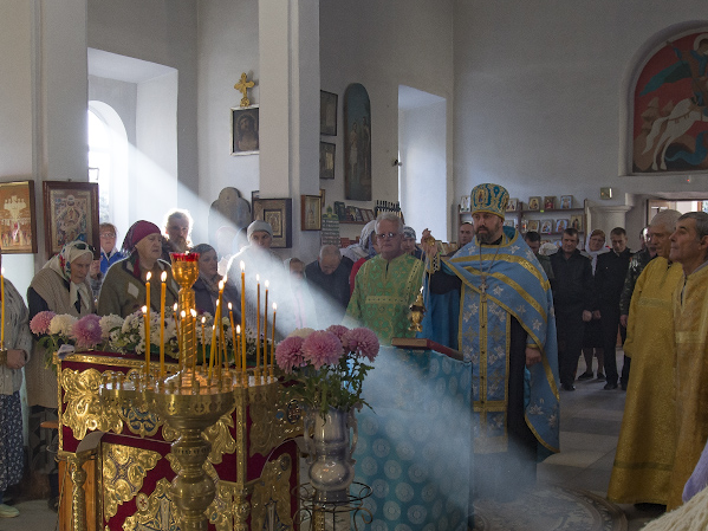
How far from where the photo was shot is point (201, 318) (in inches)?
115

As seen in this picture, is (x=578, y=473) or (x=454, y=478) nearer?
(x=454, y=478)

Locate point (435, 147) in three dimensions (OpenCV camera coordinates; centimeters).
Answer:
(158, -228, 1661)

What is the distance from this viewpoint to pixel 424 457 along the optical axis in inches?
173

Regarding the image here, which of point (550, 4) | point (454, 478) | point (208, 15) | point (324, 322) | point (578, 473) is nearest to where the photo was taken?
point (454, 478)

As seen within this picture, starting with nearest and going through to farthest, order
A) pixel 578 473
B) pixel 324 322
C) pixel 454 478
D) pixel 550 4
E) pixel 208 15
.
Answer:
pixel 454 478
pixel 578 473
pixel 324 322
pixel 208 15
pixel 550 4

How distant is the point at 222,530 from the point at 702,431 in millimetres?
2754

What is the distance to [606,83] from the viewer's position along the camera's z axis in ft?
49.3

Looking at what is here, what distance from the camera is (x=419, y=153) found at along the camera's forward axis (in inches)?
663

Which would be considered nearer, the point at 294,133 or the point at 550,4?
the point at 294,133

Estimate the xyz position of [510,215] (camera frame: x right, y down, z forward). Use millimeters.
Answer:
(2873, -910, 15725)

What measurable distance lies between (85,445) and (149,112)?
1034 cm

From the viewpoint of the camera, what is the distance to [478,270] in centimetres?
591

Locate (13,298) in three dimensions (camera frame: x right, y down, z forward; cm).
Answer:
(-207, 20, 532)

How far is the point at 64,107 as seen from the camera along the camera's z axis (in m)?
6.44

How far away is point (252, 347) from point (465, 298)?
9.77 ft

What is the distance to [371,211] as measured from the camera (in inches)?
547

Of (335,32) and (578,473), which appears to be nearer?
(578,473)

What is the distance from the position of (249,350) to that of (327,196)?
9.90m

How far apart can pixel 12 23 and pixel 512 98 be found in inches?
434

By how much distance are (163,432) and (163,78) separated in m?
10.5

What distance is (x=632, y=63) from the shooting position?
1487 centimetres

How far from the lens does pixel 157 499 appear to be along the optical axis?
129 inches
